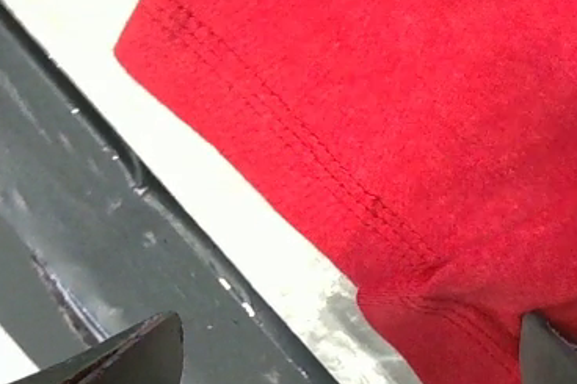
### Along the approach direction, how far must the gripper still advance to reach the red cloth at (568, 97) in millimetres? Answer in JSON.
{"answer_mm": 23}

### Which way should I jog the tool to line it up with the red cloth, left or right? Answer in JSON.
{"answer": "right"}

